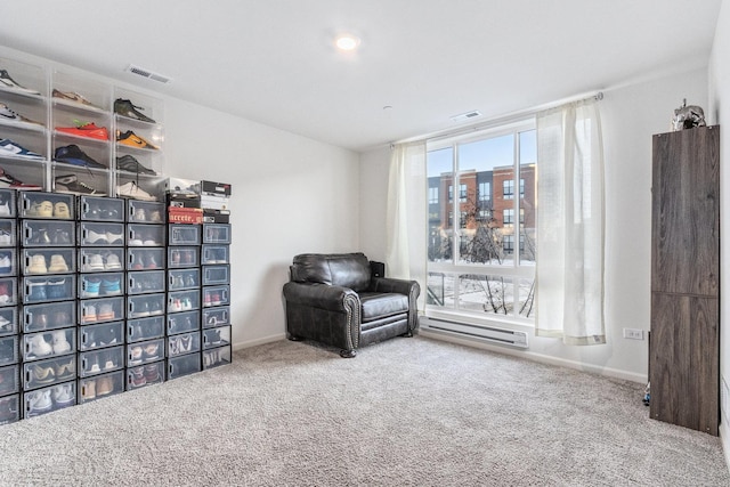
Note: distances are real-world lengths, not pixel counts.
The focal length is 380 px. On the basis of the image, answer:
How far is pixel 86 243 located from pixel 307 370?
6.39ft

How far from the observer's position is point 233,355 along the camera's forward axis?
3.72 meters

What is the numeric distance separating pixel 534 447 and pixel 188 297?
2.77m

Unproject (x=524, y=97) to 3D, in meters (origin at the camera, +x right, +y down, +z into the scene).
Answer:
(1.43, -1.31, 3.38)

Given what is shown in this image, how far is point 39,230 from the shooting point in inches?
97.0

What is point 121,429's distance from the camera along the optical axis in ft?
7.41

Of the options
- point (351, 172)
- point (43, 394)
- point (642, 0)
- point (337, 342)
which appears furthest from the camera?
point (351, 172)

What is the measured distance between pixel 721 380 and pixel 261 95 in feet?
12.6

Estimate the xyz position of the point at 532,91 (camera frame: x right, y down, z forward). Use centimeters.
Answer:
(144, -131, 325)

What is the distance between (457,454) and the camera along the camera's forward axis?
2.00 meters

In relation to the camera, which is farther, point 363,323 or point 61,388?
point 363,323

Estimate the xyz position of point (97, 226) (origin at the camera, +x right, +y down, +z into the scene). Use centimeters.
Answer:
(-194, -12, 272)

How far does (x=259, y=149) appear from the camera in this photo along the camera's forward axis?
4.16 metres

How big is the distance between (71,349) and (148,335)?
0.50 metres

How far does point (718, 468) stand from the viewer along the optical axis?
187 cm

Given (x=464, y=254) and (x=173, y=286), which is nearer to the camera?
(x=173, y=286)

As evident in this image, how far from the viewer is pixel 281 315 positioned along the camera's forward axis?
437 cm

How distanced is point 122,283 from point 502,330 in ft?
11.2

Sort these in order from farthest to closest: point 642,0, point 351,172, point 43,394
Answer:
point 351,172 > point 43,394 > point 642,0

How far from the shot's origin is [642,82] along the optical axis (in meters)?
3.02

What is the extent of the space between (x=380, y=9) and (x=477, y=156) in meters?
2.48

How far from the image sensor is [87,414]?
245 centimetres

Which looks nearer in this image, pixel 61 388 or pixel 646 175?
pixel 61 388
